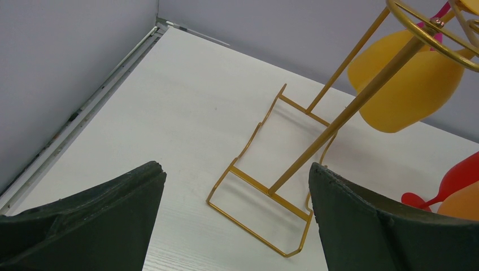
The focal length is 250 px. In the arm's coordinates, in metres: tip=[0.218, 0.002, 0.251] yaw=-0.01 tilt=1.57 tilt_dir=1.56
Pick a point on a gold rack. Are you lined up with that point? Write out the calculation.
Gold rack: pixel (425, 33)
Where the gripper would land, going straight down: (189, 259)
Error right in the picture ~ 0.117 m
Error up in the picture ~ 0.086 m
Picture right, in the arm's axes = (cos(yaw), sin(yaw)) = (cos(-0.01), sin(-0.01)) = (1.000, -0.010)
Picture up, in the arm's axes = (-sin(yaw), cos(yaw)) = (0.010, 1.000)
Move = error right * picture right + error up * picture up = 0.117 * (1.000, -0.010) + 0.086 * (0.010, 1.000) = (0.118, 0.085) m
Target = tip + move = (0.218, 0.002) + (0.118, 0.085) = (0.336, 0.087) m
Distance to move = sqrt(0.118**2 + 0.085**2) = 0.145 m
Lined up (within 0.02 m)? 0.145 >= 0.02, so no
